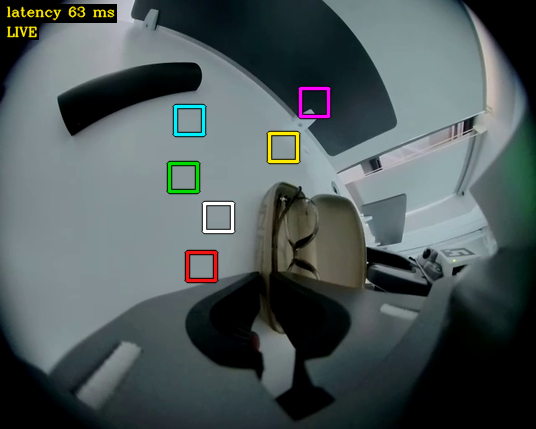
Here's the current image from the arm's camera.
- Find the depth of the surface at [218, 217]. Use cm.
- 11.4 centimetres
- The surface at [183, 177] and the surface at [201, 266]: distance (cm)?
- 7.9 centimetres
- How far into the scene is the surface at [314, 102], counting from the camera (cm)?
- 24.8 centimetres
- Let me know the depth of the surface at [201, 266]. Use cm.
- 9.3 centimetres
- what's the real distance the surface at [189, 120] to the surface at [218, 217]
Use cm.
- 11.9 centimetres
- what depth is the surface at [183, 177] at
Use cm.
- 10.0 centimetres
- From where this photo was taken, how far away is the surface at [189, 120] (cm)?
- 11.3 centimetres
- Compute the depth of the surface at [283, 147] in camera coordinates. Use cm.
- 22.5 centimetres
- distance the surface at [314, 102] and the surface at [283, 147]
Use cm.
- 18.4 centimetres
